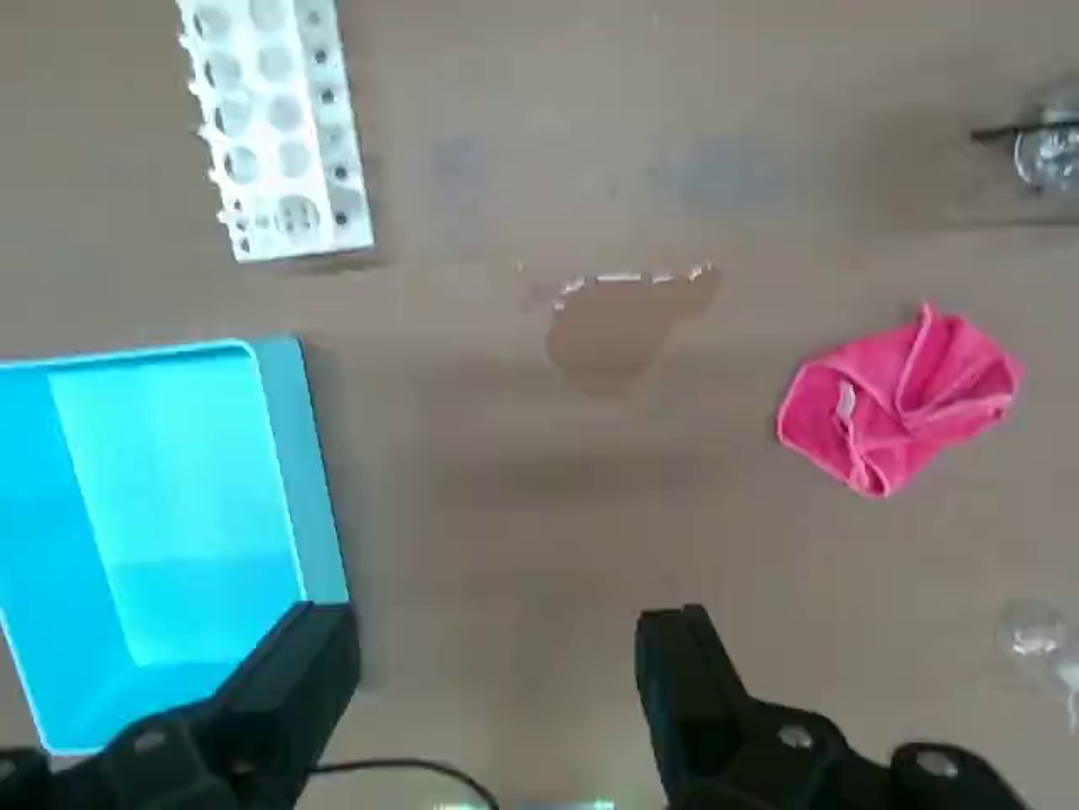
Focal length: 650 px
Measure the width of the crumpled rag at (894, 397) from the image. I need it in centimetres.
12.0 centimetres.
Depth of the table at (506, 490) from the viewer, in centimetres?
57.1 centimetres.
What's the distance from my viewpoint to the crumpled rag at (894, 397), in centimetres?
52.9 centimetres.
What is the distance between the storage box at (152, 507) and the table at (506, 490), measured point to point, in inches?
12.6 inches.
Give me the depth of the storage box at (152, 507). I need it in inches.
22.9 inches.
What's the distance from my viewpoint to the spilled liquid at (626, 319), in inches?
21.0 inches.
